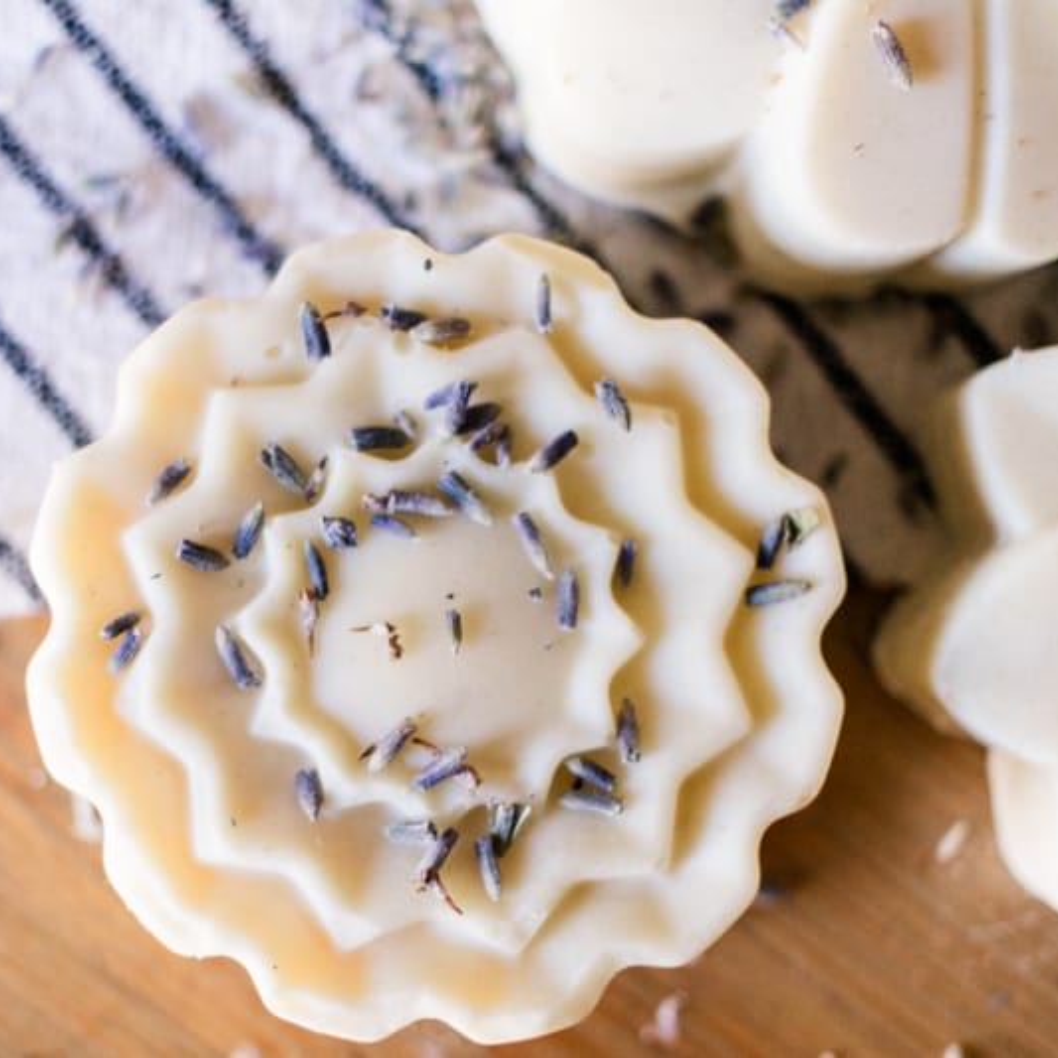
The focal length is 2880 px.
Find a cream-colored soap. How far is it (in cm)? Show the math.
Position in the image: (517, 685)
Opposite edges: (34, 548), (838, 721)
Span in the image = √((838 - 34)² + (721 - 548)²) = 822 px
Actual span ≈ 7.1 cm
Depth = focal length × actual span / span in the image = 2880 × 7.1 / 822 = 24.9 cm
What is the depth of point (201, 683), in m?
0.25
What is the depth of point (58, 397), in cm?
27.2
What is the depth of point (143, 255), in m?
0.27
